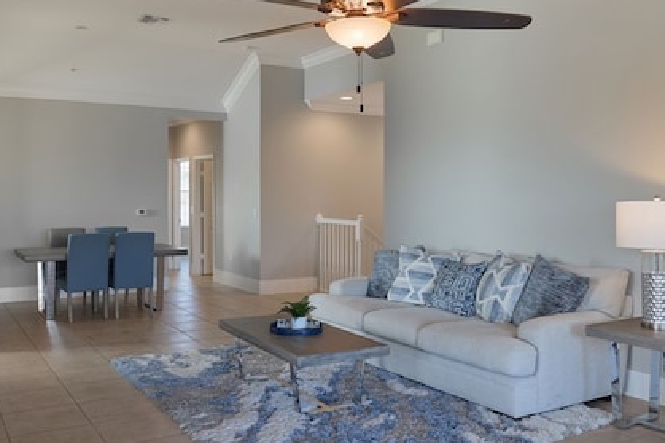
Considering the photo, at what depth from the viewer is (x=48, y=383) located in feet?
15.1

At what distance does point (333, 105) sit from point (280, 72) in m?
0.85

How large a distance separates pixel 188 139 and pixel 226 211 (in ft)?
7.18

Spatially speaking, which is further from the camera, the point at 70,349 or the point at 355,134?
the point at 355,134

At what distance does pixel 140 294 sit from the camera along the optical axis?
7.72 metres

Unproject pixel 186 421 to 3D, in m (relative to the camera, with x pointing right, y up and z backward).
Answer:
(-0.85, -1.15, -3.79)

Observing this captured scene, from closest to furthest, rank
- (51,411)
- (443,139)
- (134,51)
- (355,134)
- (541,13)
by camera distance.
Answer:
(51,411)
(541,13)
(443,139)
(134,51)
(355,134)

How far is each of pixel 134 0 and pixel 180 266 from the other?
20.7 feet

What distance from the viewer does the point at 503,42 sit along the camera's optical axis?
5.12 m

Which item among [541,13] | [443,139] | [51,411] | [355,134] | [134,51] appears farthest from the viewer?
[355,134]

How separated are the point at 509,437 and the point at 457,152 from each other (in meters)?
2.68

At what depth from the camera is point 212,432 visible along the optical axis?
11.8ft

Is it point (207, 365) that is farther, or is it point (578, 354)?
point (207, 365)

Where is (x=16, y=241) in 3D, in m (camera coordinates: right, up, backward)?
(-4.00, -0.25, -8.10)

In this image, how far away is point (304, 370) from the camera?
4.77 m

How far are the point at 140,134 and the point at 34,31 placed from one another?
7.59 feet

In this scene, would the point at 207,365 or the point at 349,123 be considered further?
the point at 349,123

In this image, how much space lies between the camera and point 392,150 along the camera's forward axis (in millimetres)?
6348

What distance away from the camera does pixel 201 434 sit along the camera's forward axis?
359 centimetres

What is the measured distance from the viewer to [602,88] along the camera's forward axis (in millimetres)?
4426

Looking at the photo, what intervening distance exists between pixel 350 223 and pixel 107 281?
9.88ft

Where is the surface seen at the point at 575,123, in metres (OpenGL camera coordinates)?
(1.71, 0.70, -4.61)

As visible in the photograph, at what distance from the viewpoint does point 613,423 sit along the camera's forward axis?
3.80 meters
